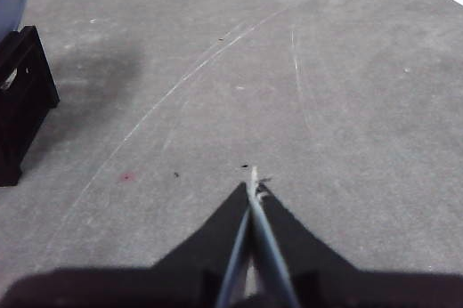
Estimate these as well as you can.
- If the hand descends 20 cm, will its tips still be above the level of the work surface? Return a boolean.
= False.
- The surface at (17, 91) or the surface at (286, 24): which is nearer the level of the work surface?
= surface at (286, 24)
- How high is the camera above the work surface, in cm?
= 21.1
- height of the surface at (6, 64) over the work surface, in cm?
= 7.3
